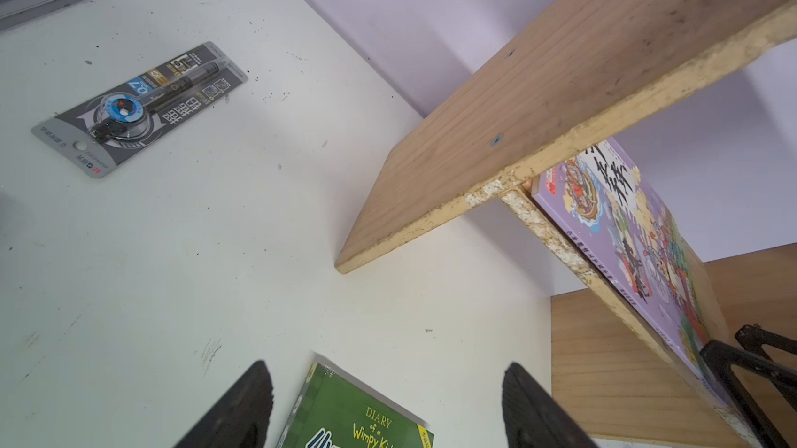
Plotting raw top-origin pixel (x, y) centers on a standard y-up chart, which point sits nearer the chart's bottom, the green cartoon book at <349, 430> or the purple book at <593, 193>?
The purple book
If a gripper meant to grasp the leftmost of the purple book at <593, 193> or the green cartoon book at <349, 430> in the image slipped onto the other one, which did it end up grasping?
The purple book
With a horizontal ruler's zero at the left edge of the photo, which has the smaller reading, the green cartoon book at <349, 430> or the purple book at <593, 193>?
The green cartoon book
Discarding the one that sits higher in the picture, which of the purple book at <593, 193> or the green cartoon book at <349, 430> is kept?
The green cartoon book
